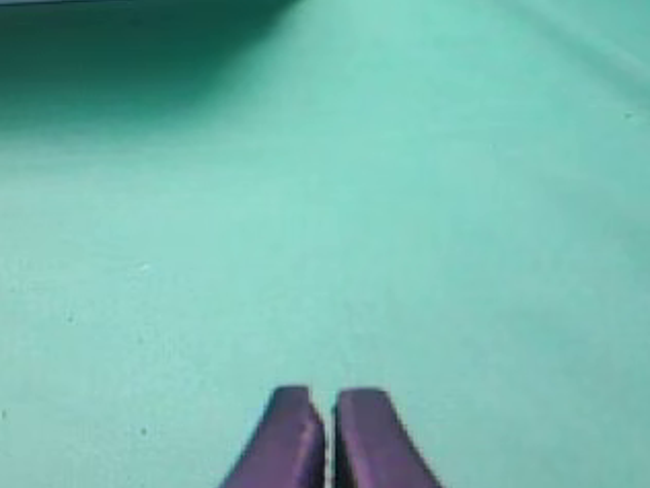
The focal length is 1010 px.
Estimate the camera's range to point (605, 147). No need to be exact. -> Approx. 0.38 metres.
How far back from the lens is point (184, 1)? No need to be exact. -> Approx. 0.50 metres.
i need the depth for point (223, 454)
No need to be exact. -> Approx. 0.28 metres.
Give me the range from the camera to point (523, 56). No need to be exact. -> Approx. 0.44 metres.
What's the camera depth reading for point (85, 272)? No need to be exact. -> Approx. 0.34 metres.
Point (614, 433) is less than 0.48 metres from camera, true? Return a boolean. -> True
